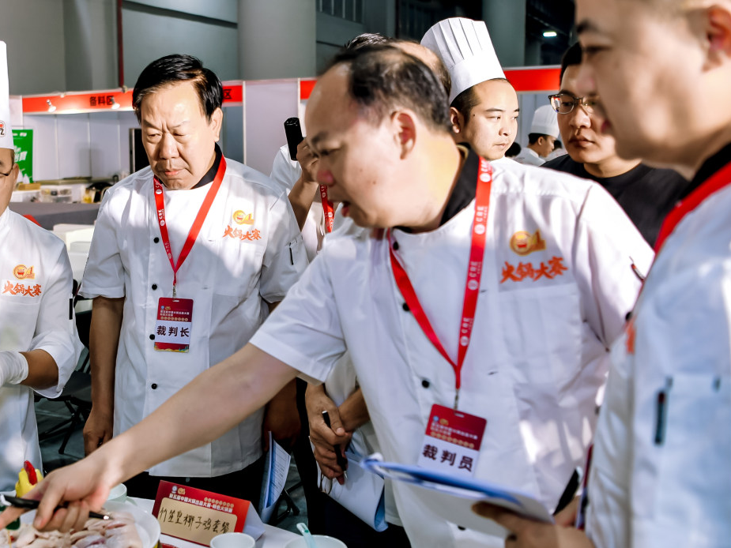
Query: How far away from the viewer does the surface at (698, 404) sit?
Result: Approx. 3 feet
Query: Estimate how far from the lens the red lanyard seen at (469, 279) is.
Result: Approx. 5 feet
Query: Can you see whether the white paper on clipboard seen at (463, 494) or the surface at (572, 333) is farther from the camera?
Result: The surface at (572, 333)
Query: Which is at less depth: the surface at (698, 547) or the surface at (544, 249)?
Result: The surface at (698, 547)
